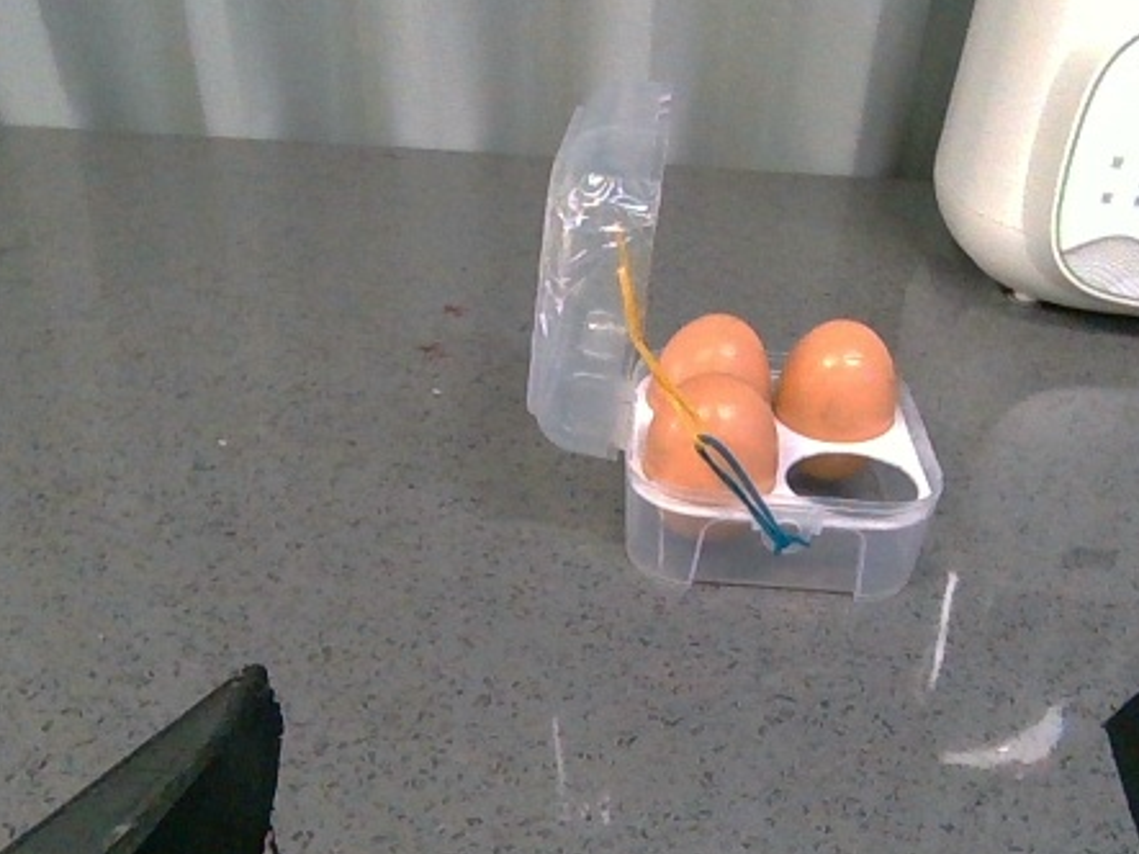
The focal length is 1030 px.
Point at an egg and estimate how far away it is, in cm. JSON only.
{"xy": [718, 343], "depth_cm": 34.5}
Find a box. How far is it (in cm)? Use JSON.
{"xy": [860, 526], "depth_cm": 31.1}
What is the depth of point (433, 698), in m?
0.28
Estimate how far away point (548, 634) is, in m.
0.31
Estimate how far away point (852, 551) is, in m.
0.32
